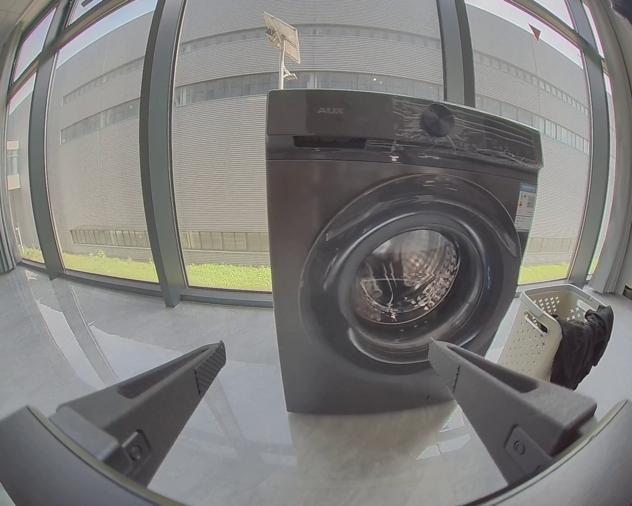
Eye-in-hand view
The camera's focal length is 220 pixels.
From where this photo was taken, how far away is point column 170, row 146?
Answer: 93.2 cm.
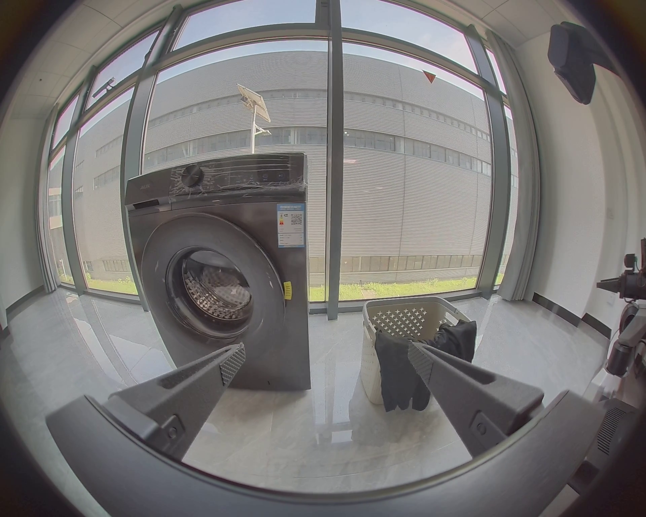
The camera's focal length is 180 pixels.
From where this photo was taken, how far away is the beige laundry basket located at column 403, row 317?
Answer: 69.1 cm.
